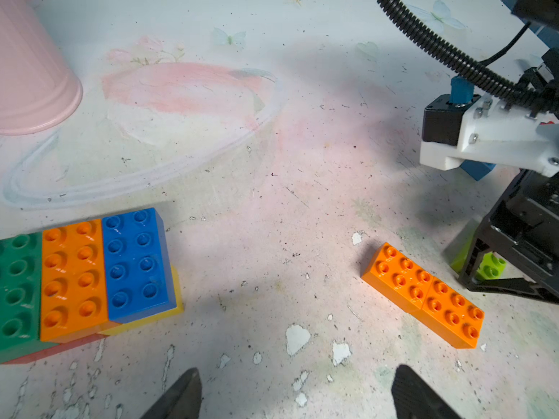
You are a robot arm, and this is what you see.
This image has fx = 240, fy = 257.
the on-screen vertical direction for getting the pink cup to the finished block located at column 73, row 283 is down
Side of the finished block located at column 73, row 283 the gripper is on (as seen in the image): right
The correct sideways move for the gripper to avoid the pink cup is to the right.
